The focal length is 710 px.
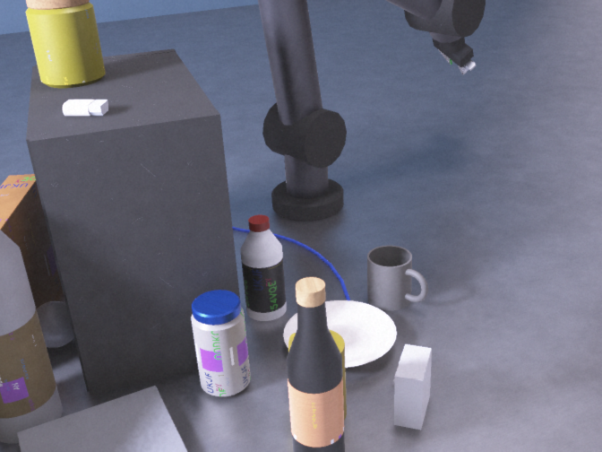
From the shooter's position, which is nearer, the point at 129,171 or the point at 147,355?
the point at 129,171

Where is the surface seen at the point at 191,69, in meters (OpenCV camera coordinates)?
(-0.373, -0.532, 2.411)

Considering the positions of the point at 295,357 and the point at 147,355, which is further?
the point at 147,355

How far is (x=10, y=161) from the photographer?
5.623 ft

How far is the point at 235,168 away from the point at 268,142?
0.27m

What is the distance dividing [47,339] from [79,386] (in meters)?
0.09

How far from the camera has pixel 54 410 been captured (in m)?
0.89

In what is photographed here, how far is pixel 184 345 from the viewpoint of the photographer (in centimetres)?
94.8

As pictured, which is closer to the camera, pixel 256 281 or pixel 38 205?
pixel 256 281

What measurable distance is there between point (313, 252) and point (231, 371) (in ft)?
1.26

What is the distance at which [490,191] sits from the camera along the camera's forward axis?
1.43 metres

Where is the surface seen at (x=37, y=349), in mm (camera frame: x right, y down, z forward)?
(-312, 146, 841)

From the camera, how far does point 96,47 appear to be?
96.1 cm

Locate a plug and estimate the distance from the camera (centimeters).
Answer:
(85, 108), 83.4 centimeters

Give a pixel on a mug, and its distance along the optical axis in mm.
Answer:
(392, 280), 1047 mm

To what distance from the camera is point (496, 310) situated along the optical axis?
1.06m

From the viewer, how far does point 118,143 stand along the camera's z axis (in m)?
0.81

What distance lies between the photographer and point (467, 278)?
1.14 metres

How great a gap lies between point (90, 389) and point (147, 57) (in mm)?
501
